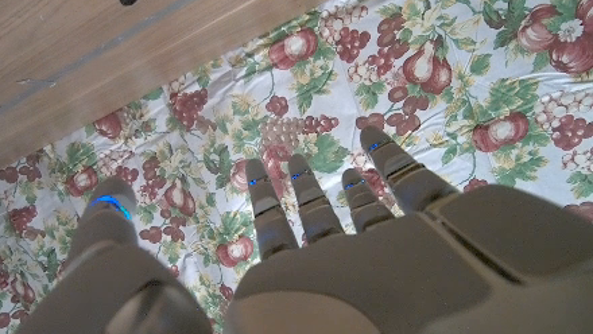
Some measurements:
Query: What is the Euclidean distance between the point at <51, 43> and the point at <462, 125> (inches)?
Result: 26.0 in
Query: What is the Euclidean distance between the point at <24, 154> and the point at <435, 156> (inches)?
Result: 36.4 in
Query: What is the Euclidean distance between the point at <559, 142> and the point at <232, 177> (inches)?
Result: 24.4 in
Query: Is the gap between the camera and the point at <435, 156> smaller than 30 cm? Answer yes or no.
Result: No
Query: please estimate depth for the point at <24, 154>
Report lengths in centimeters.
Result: 65.2 cm
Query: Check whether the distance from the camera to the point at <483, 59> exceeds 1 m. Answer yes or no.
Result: No
